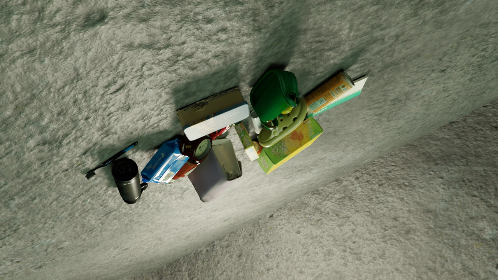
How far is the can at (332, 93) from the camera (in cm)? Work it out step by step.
Endpoints: (307, 112), (352, 79)
Actual span ≈ 16.6 cm
Span in the image = √((352 − 307)² + (112 − 79)²) = 56 px
Focal length ≈ 360 px
Distance = focal length × actual span ÷ span in the image = 360 × 16.6 ÷ 56 = 106.7 cm
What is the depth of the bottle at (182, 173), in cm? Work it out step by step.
Endpoints: (169, 185), (193, 161)
Actual span ≈ 10.6 cm
Span in the image = √((193 − 169)² + (185 − 161)²) = 34 px
Distance = focal length × actual span ÷ span in the image = 360 × 10.6 ÷ 34 = 112.2 cm
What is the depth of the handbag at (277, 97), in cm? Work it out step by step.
Endpoints: (251, 105), (296, 79)
Actual span ≈ 12.8 cm
Span in the image = √((296 − 251)² + (105 − 79)²) = 52 px
Distance = focal length × actual span ÷ span in the image = 360 × 12.8 ÷ 52 = 88.6 cm
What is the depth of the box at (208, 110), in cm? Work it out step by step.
Endpoints: (182, 127), (246, 102)
Actual span ≈ 17.1 cm
Span in the image = √((246 − 182)² + (127 − 102)²) = 69 px
Distance = focal length × actual span ÷ span in the image = 360 × 17.1 ÷ 69 = 89.2 cm
